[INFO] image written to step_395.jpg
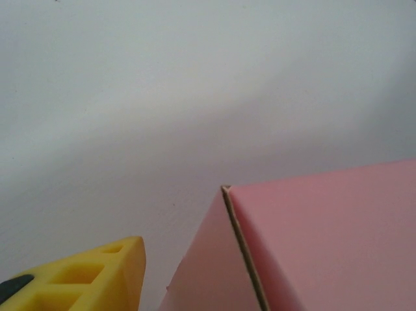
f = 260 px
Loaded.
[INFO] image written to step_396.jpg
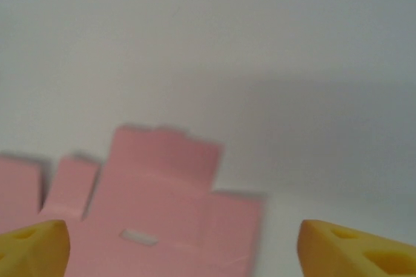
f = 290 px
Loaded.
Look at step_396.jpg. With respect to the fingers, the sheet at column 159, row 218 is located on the left.
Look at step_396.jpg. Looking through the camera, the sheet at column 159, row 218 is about 22.0cm away.
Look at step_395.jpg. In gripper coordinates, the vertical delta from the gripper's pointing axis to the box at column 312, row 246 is 2.7cm up.
